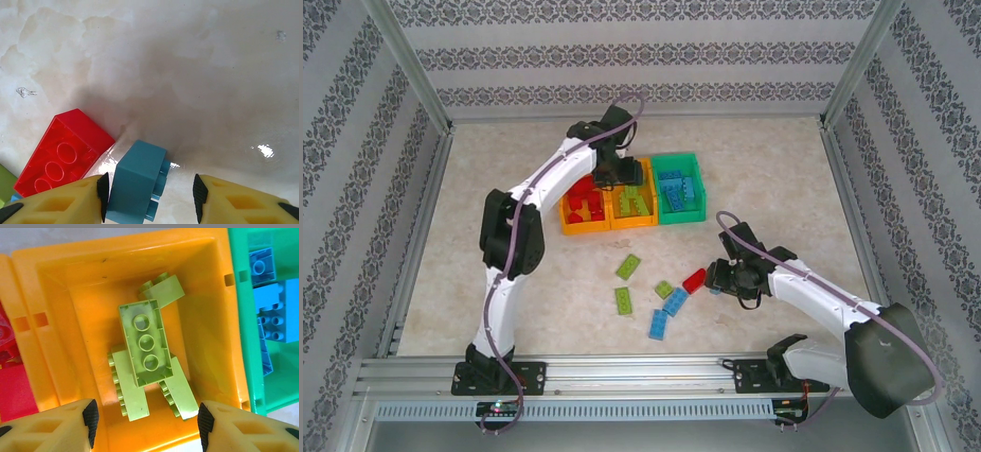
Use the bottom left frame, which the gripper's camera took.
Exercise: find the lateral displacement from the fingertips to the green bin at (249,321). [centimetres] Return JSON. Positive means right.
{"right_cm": 6.6}
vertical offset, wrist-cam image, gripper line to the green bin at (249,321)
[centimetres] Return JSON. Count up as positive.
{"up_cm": 3.1}
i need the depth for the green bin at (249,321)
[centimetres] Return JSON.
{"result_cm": 12.0}
